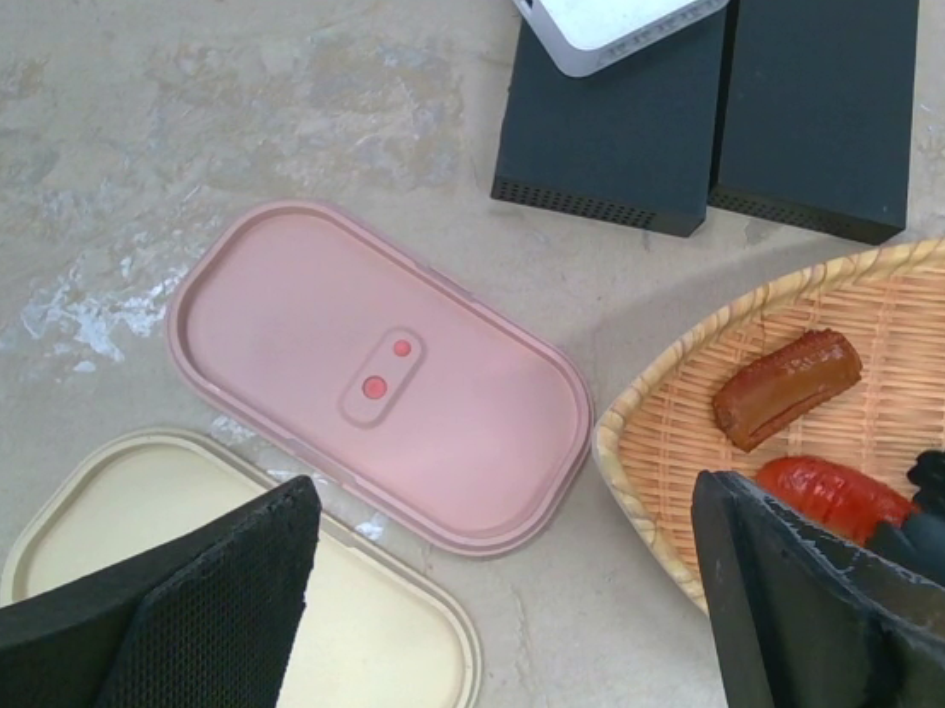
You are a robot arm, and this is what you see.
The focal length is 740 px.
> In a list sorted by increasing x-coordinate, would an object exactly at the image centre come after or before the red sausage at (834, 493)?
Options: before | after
before
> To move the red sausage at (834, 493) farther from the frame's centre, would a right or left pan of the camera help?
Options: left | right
left
